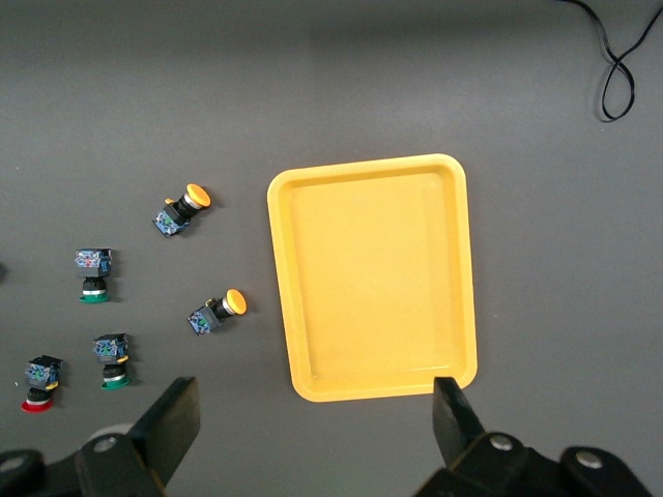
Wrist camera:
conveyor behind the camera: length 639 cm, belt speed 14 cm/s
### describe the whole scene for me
A yellow tray with rounded corners sits empty on a plain grey surface. To its left are five small black devices with blue circuit-like parts and orange, green or red round ends. Dark gripper parts show along the bottom edge, and a black cable loops in at the top right.

### How far off is the spot at pixel (285,119) from whoever took this picture? Roughly is fine.
56 cm

### depth from camera for the yellow tray at (373,274)
Roughly is fine.
58 cm

### Depth reading at the spot at pixel (286,335)? Roughly is fine.
57 cm

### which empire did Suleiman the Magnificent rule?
The Ottoman Empire

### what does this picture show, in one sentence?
A view over a grey surface with an empty yellow tray, five small electronic-looking parts to its left, a black cable and dark gripper jaws at the bottom.

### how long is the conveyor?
The conveyor is 639 cm long.

### how far apart the yellow tray at (373,274) and the spot at pixel (639,284)
Roughly is fine.
38 cm

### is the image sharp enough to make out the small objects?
Yes, the small objects are reasonably sharp and easy to make out.

